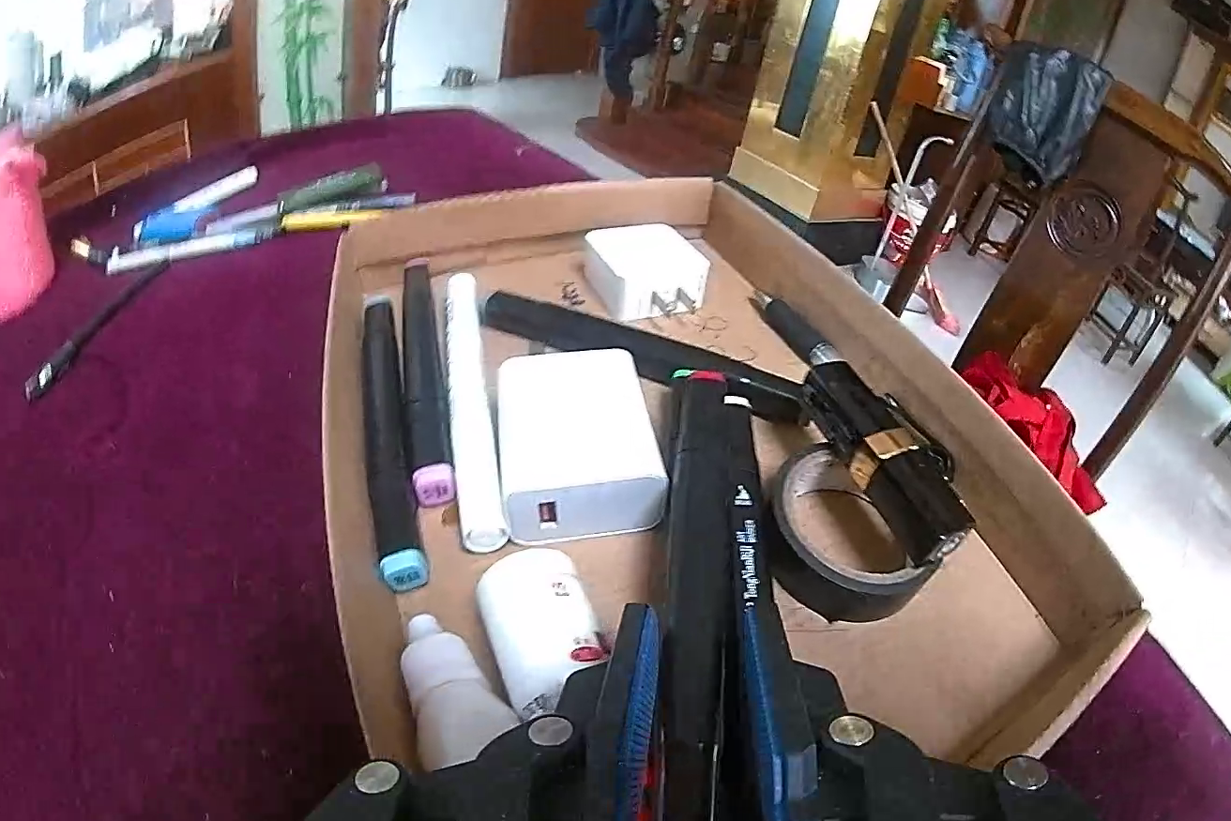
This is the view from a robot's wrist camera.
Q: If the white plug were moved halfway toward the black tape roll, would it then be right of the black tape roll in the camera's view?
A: no
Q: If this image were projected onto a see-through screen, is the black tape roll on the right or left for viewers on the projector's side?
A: right
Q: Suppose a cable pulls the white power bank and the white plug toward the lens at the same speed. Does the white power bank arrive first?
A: yes
